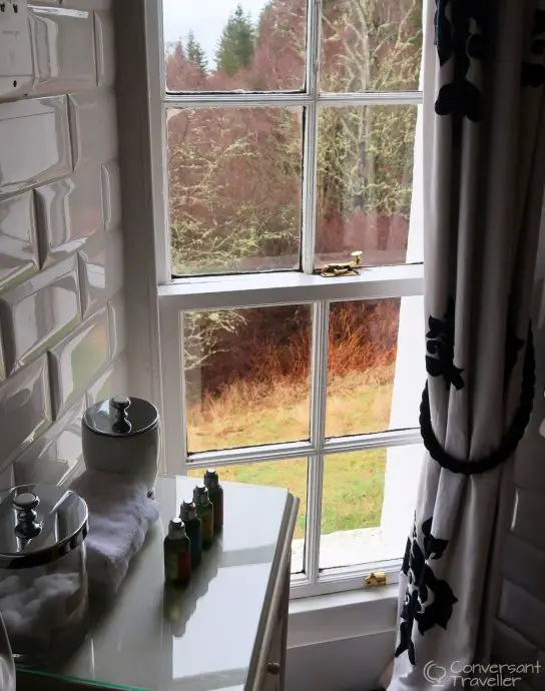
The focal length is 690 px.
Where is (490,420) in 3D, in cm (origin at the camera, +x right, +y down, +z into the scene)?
(38, 13, 121)

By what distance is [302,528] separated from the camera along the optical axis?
1598mm

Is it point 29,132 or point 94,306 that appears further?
point 94,306

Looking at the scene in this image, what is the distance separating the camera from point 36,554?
64 centimetres

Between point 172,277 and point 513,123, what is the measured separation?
2.20 feet

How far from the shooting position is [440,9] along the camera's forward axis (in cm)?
104

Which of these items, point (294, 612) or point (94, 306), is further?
point (294, 612)

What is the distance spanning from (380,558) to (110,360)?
0.88 metres

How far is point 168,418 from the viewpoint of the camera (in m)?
1.39

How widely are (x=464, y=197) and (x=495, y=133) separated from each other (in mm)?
106

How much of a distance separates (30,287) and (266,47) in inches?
27.0

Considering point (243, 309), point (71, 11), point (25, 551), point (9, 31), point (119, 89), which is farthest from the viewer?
point (243, 309)

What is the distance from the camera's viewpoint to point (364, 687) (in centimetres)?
167

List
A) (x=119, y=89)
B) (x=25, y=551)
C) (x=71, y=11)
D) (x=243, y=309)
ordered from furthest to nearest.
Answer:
(x=243, y=309), (x=119, y=89), (x=71, y=11), (x=25, y=551)

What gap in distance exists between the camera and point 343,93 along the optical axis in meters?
1.32

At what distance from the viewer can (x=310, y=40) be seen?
1270mm

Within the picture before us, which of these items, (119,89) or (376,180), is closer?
(119,89)

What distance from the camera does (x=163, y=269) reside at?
1.33m

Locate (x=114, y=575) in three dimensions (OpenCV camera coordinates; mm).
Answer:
(-177, 257, 773)

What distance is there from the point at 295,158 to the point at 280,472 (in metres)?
0.67

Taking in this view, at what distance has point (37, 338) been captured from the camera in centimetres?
87

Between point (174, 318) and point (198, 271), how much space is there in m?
0.11

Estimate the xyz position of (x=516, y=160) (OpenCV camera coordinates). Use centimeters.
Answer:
(39, -29, 110)
